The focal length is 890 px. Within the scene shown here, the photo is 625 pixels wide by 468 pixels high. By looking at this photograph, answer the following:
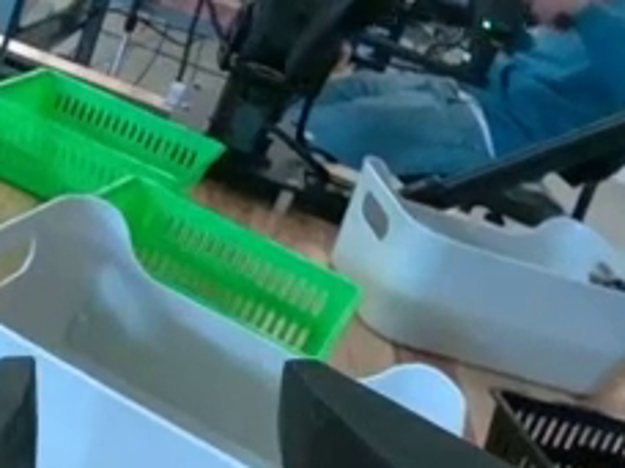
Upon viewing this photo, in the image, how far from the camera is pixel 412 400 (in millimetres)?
399

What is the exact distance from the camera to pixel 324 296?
519mm

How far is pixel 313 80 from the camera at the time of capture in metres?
0.726

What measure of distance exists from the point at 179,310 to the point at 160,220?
120 mm

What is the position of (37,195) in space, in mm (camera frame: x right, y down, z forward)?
(-184, -26, 576)

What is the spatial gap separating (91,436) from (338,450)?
216 millimetres

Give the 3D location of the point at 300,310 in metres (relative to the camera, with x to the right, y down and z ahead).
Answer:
(-0.009, 0.044, 0.524)

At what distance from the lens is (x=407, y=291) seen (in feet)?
1.972

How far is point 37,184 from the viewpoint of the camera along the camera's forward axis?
57.1 centimetres

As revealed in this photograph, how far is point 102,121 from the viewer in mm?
636

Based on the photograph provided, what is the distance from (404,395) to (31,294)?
0.564ft

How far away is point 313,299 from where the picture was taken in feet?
1.712

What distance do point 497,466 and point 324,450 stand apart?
0.018 m

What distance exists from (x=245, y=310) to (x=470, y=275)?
6.01 inches

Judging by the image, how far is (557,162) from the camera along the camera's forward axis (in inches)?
32.28

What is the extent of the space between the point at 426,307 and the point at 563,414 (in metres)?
0.128

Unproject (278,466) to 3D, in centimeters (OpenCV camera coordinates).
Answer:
(-1.7, 11.0, 42.5)

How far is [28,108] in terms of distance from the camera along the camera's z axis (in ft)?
1.979
